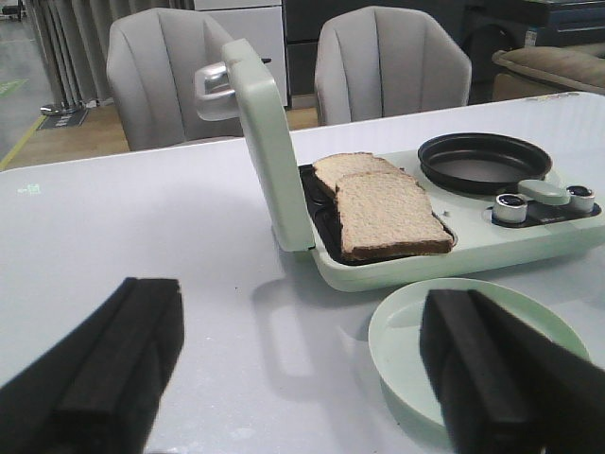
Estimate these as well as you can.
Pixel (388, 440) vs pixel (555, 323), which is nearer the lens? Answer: pixel (388, 440)
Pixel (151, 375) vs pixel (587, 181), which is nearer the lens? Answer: pixel (151, 375)
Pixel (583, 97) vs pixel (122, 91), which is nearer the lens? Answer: pixel (583, 97)
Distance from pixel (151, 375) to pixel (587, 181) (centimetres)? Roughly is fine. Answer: 77 cm
